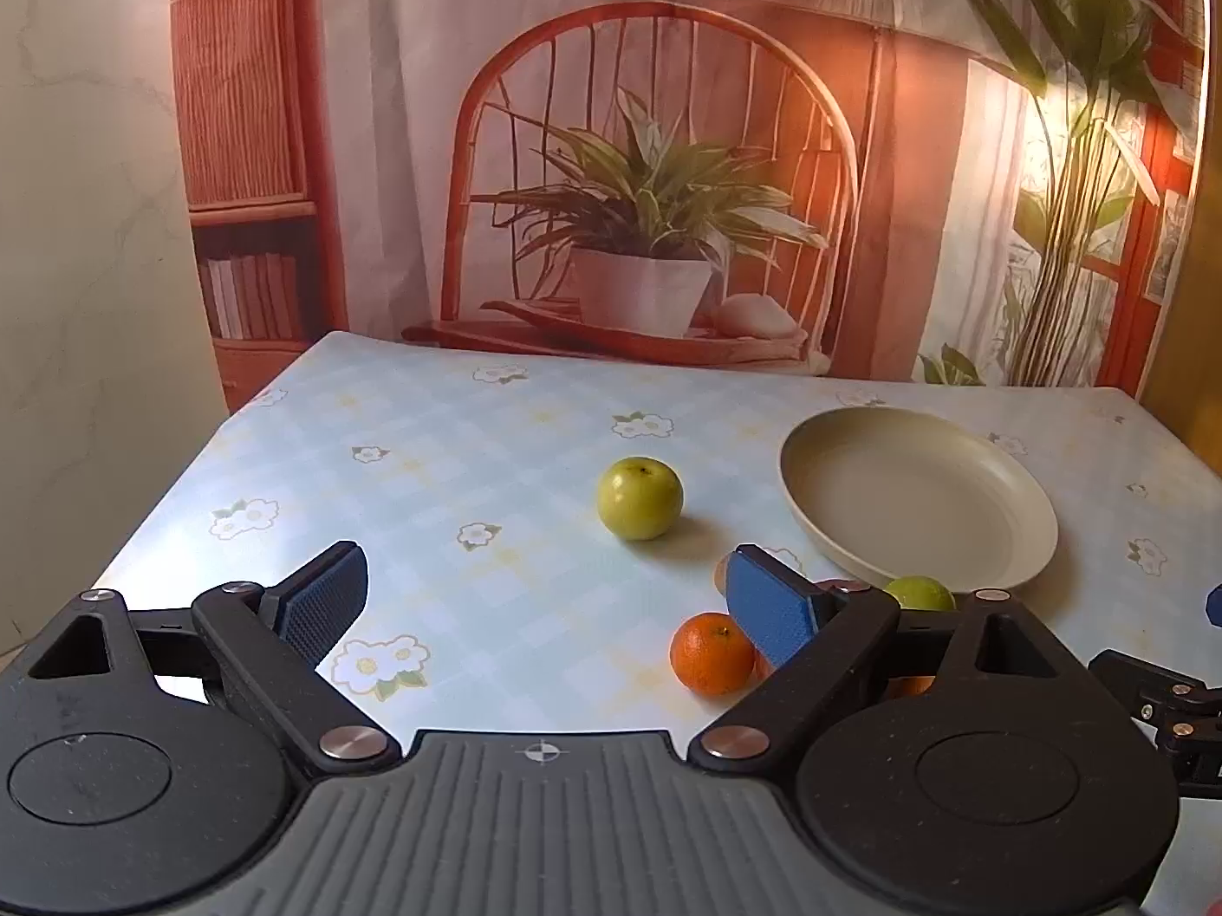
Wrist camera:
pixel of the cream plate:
[917, 497]
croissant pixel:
No croissant in this image.
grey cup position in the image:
Grey cup not found.
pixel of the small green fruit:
[640, 497]
